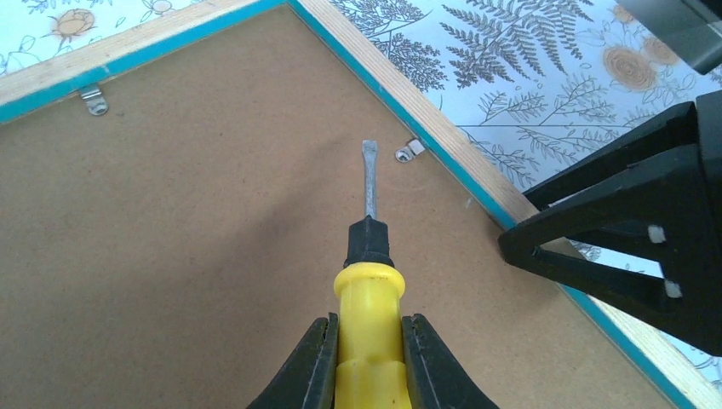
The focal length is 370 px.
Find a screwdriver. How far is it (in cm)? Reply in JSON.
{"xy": [369, 285], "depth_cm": 9.2}
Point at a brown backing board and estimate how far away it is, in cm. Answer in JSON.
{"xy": [181, 200], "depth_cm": 15.7}
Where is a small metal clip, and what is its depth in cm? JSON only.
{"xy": [91, 94], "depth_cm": 16.9}
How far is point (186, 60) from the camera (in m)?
0.18
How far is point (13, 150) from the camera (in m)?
0.15
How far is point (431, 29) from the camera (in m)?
0.24
